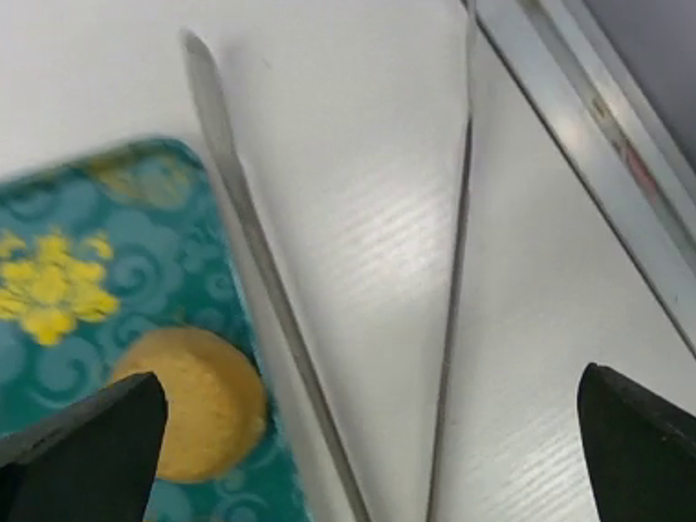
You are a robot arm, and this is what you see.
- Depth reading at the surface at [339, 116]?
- I'd estimate 33.9 centimeters.
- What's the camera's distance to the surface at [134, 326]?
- Roughly 33.5 centimeters from the viewpoint.
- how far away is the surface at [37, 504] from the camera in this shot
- The surface at [37, 504] sits about 9.9 centimeters away.
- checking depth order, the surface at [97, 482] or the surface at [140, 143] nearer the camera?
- Looks like the surface at [97, 482].
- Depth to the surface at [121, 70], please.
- That's 34.7 centimeters.
